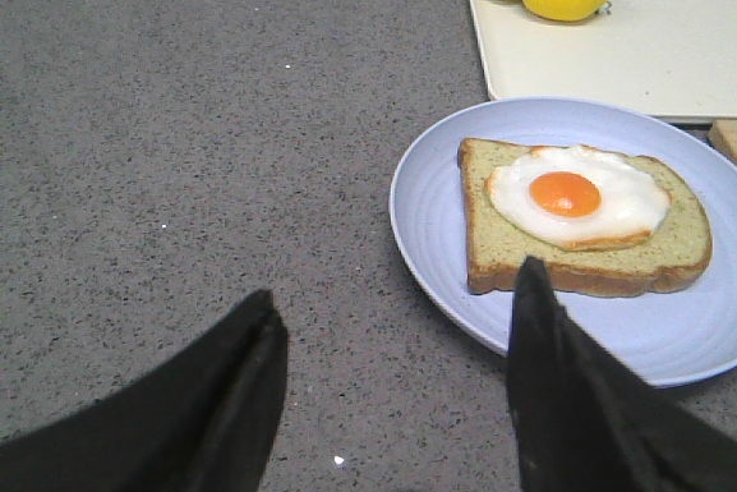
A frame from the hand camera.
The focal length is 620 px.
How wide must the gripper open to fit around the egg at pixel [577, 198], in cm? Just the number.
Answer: 10.4
